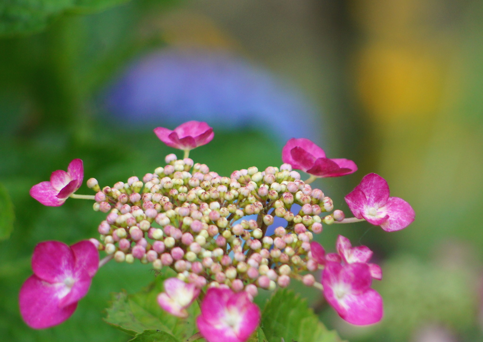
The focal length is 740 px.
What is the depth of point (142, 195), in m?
0.23
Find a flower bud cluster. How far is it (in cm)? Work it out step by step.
Pixel: (216, 224)
Endpoints: (94, 208), (339, 218)
Span in the image = √((339 − 94)² + (218 − 208)²) = 245 px
Physical span ≈ 7.4 cm
Distance from the camera = focal length × physical span / span in the image = 740 × 7.4 / 245 = 22.4 cm
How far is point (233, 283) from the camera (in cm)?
21.0
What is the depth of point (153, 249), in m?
0.22
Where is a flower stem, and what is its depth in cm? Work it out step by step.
Pixel: (349, 220)
Endpoints: (334, 222), (365, 219)
Span in the image = √((365 − 334)² + (222 − 219)²) = 31 px
Physical span ≈ 1.0 cm
Distance from the camera = focal length × physical span / span in the image = 740 × 1.0 / 31 = 23.9 cm
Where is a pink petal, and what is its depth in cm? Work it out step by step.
Pixel: (42, 303)
Endpoints: (22, 286), (62, 321)
Span in the image = √((62 − 22)² + (321 − 286)²) = 53 px
Physical span ≈ 1.5 cm
Distance from the camera = focal length × physical span / span in the image = 740 × 1.5 / 53 = 20.9 cm
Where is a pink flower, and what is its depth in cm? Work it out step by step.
Pixel: (57, 281)
Endpoints: (28, 325), (85, 240)
Span in the image = √((85 − 28)² + (325 − 240)²) = 102 px
Physical span ≈ 3.0 cm
Distance from the camera = focal length × physical span / span in the image = 740 × 3.0 / 102 = 21.8 cm
